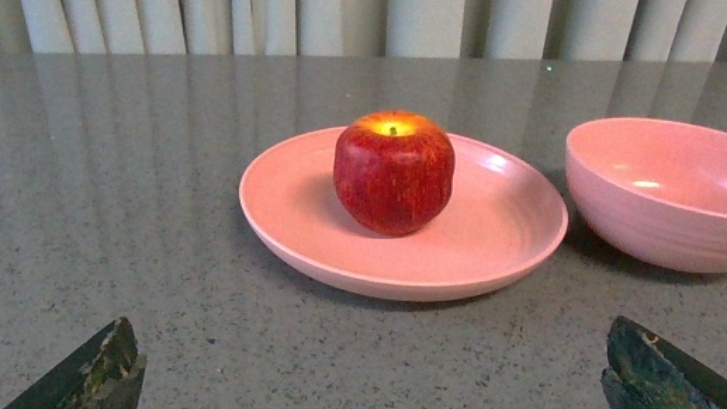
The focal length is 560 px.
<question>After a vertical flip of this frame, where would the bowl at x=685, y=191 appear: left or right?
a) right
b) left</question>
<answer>a</answer>
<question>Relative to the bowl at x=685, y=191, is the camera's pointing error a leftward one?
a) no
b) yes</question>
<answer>b</answer>
